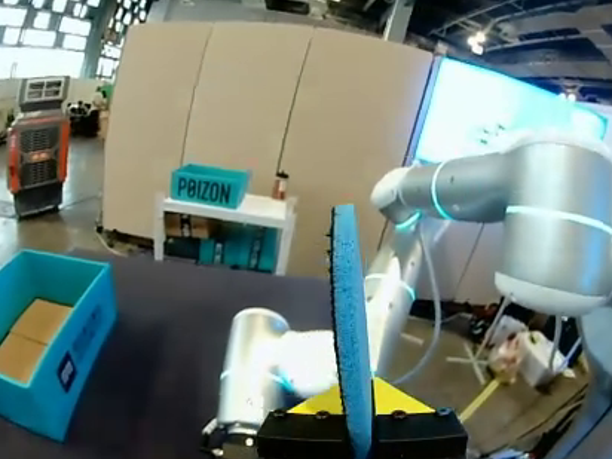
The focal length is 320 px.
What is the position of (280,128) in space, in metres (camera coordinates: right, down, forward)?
(-0.190, -0.676, 2.037)

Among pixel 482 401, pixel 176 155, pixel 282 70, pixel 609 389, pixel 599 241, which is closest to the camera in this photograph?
pixel 599 241

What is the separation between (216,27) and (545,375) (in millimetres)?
3409

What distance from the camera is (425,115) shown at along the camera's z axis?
1.678 metres

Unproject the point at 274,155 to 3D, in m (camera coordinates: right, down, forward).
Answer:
(-0.226, -0.504, 2.097)

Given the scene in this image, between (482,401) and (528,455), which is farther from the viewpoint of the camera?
(482,401)

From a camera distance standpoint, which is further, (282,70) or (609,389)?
(282,70)

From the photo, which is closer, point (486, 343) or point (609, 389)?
point (609, 389)

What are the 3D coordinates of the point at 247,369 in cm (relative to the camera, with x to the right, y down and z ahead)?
(-8.5, 18.4, 39.1)

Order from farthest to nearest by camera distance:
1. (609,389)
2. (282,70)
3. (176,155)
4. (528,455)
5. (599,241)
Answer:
(176,155) → (282,70) → (528,455) → (609,389) → (599,241)

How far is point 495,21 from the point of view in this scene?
13.868 feet

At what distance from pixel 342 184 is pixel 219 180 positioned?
0.844m

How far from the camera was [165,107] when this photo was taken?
2078 mm

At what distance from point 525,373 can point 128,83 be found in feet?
12.203

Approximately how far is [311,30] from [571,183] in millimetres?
2064

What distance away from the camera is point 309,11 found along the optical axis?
551.6 centimetres

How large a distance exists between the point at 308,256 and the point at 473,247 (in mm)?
1310

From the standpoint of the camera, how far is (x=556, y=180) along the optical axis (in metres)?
0.208

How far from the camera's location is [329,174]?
2089mm

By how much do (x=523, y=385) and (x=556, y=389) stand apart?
0.347 m

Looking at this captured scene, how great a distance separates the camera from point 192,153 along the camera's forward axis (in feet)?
7.096

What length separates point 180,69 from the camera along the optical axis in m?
1.983

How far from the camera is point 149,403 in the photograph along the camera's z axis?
0.456m
